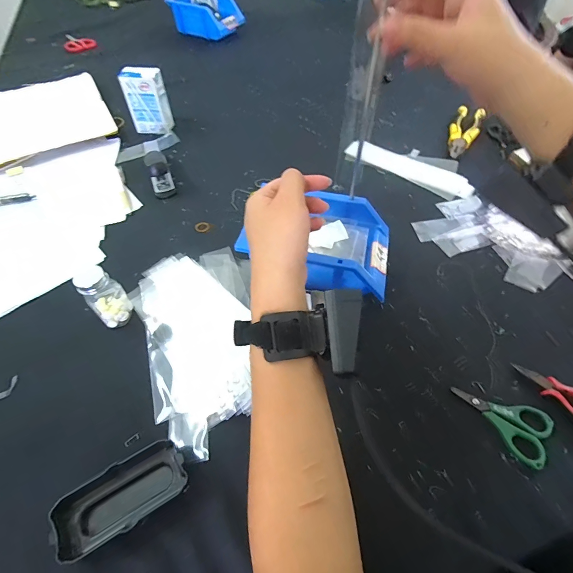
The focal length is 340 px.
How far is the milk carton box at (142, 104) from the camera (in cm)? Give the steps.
Edges: (137, 66), (156, 135)
True size ≈ 13.4 cm
Apparent size = √((156 − 137)² + (135 − 66)²) = 72 px
Depth = focal length × true size ÷ apparent size = 340 × 13.4 ÷ 72 = 63.3 cm
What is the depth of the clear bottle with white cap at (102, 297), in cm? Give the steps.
Edges: (84, 269), (126, 324)
True size ≈ 7.8 cm
Apparent size = √((126 − 84)² + (324 − 269)²) = 69 px
Depth = focal length × true size ÷ apparent size = 340 × 7.8 ÷ 69 = 38.4 cm
